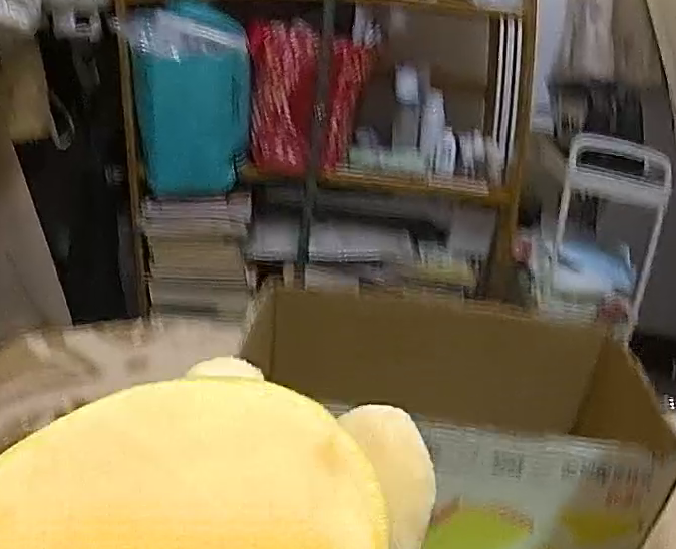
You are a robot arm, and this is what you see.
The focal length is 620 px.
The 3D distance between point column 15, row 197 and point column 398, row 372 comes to 81.0cm.
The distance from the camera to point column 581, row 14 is 110.3cm.
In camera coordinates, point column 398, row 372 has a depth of 42.0cm.
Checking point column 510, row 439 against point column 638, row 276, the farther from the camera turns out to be point column 638, row 276.
